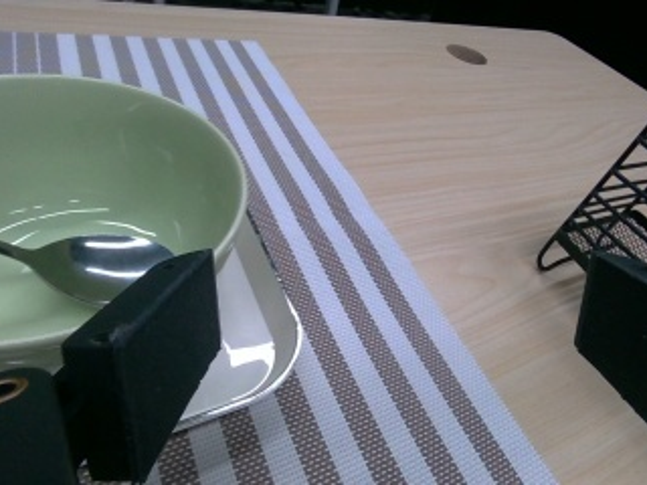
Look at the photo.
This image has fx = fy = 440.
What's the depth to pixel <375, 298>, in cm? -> Maybe 22.0 centimeters.
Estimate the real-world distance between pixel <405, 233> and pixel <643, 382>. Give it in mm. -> 186 millimeters
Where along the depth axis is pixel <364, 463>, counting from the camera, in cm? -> Roughly 16.4 centimeters from the viewpoint.
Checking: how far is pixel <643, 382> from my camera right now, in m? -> 0.075 meters.
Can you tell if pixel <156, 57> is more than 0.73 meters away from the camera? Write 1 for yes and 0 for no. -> 0
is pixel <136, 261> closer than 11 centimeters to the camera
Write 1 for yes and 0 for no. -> 0
